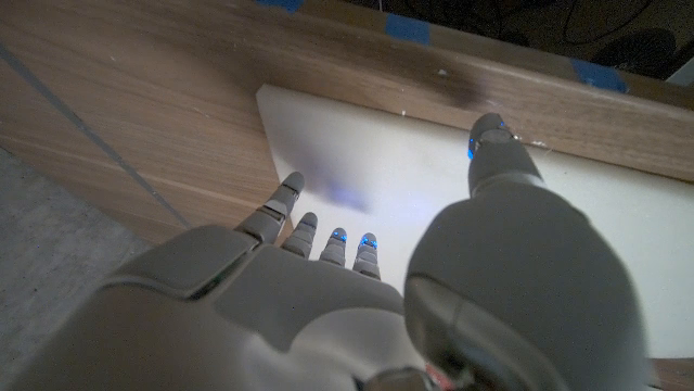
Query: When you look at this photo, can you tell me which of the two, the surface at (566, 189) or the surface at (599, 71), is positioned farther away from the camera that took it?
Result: I'd go with the surface at (566, 189).
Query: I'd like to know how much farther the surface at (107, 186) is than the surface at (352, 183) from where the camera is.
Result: Roughly 170 mm farther from the camera.
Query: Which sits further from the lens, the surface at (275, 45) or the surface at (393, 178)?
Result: It would be the surface at (393, 178).
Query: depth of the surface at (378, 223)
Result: I'd say 225 mm.
